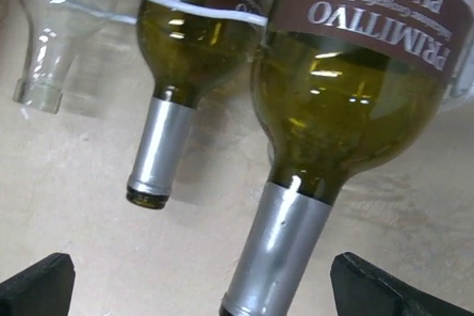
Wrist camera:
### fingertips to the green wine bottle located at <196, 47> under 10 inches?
yes

